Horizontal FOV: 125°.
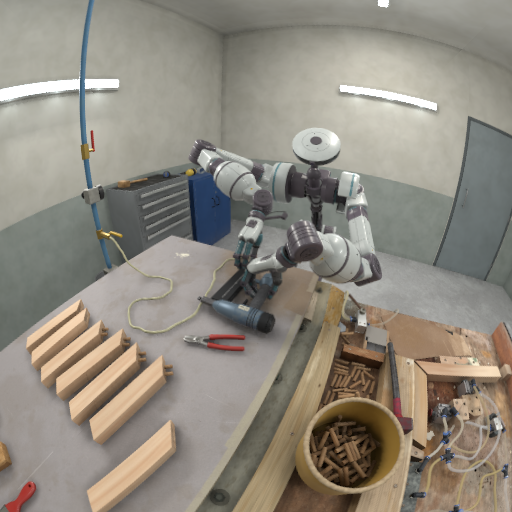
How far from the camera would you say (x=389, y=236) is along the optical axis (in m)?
2.784

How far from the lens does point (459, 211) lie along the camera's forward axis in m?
2.168

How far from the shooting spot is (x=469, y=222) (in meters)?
2.142

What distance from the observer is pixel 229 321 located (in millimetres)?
697

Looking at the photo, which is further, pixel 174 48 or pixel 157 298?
pixel 174 48

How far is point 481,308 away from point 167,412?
3.198m

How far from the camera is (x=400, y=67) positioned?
174.4 cm

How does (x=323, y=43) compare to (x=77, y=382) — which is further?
(x=323, y=43)

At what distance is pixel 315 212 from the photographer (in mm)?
1466

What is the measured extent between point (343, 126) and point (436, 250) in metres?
2.053

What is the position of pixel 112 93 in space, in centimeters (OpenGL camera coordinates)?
(-129.1, 146.2, -146.8)

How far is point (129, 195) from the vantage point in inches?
65.38

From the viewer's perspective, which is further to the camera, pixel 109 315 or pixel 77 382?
pixel 109 315

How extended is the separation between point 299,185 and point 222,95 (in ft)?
8.788

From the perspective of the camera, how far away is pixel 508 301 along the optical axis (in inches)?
72.18

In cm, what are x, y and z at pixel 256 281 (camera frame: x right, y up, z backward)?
(0.2, -9.2, -84.2)

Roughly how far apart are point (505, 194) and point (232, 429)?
12.209 ft

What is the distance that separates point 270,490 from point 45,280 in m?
2.103

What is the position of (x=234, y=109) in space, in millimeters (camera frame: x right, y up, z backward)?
(-308, 2100, -2897)

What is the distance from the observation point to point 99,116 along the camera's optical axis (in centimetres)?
145.9

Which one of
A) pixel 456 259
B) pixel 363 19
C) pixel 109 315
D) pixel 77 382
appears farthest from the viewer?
pixel 456 259

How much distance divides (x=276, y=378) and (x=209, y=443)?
0.243 m

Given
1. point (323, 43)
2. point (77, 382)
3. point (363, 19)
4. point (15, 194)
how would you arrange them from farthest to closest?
point (323, 43) > point (363, 19) > point (15, 194) > point (77, 382)
